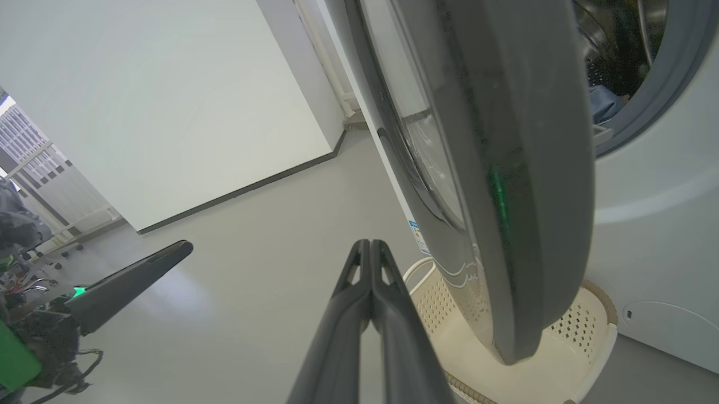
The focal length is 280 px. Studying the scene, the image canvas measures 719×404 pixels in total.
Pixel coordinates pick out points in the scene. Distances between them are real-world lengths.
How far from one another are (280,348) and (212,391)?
6.98 inches

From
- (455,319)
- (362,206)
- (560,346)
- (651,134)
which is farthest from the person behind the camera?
(362,206)

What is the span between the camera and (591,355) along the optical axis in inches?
15.04

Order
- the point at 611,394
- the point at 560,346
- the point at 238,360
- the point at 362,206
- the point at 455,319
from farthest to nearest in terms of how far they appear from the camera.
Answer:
the point at 362,206
the point at 238,360
the point at 455,319
the point at 560,346
the point at 611,394

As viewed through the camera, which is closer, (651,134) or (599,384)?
(651,134)

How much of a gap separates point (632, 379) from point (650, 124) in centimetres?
34.8

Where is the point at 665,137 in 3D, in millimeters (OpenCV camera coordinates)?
(282, -60, 242)

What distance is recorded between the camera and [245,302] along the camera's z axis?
85.3 centimetres

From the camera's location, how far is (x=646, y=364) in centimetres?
36.1

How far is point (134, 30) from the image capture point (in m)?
1.241

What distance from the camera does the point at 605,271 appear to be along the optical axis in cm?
35.1

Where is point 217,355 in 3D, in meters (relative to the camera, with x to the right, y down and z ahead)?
(-0.364, 0.395, 0.708)

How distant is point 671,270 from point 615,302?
0.101 metres

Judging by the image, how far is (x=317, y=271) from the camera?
2.771 ft

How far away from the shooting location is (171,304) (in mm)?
1029

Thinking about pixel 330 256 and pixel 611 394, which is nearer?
pixel 611 394

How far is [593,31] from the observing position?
18.71 inches

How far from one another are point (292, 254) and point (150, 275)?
75.3 centimetres

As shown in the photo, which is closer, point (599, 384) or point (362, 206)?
point (599, 384)

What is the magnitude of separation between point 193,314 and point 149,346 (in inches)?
5.90

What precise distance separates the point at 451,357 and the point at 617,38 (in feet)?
2.062

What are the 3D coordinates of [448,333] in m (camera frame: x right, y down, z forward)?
(0.171, 0.253, 0.531)

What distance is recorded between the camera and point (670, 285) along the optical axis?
0.294 metres
